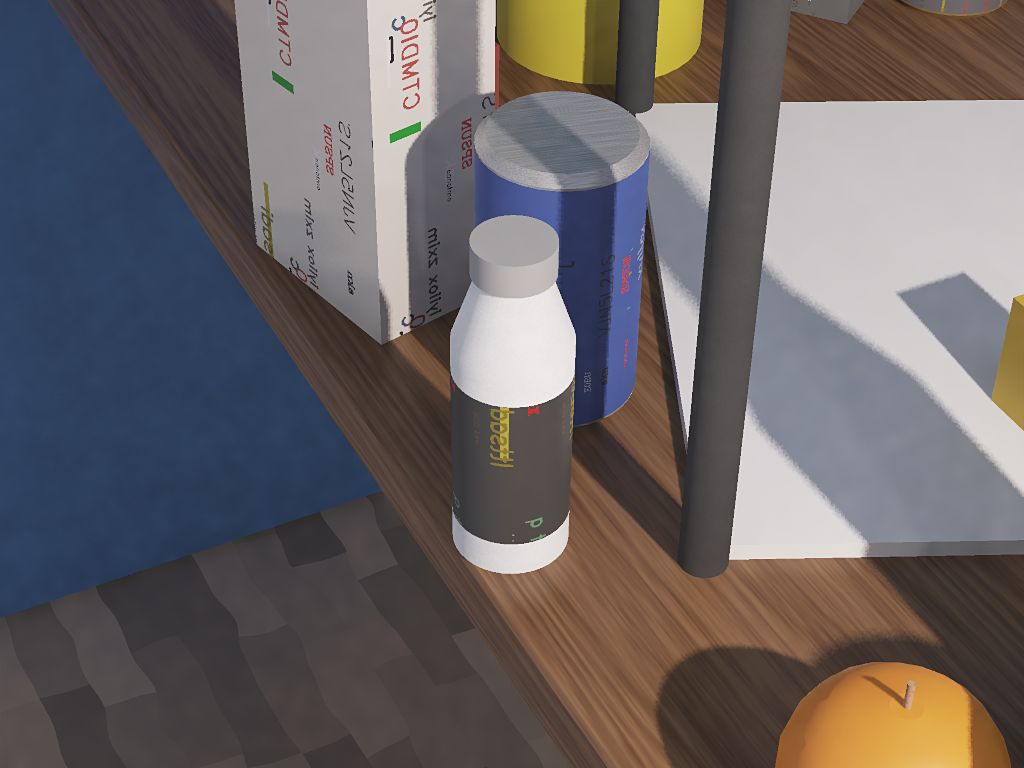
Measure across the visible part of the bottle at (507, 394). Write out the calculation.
Actual size ≈ 4.3 cm
Edge pixels: (450, 394), (573, 394)
Size in the image = 573 - 450 = 123 px
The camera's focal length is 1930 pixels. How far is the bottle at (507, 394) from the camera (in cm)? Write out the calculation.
Distance = focal length × actual size / size in the image = 1930 × 4.3 / 123 = 67.5 cm
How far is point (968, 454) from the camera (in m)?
0.76
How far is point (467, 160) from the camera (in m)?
0.79
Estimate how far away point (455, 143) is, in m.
0.78
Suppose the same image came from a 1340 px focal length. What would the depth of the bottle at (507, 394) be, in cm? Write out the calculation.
Distance = focal length × actual size / size in the image = 1340 × 4.3 / 123 = 46.8 cm
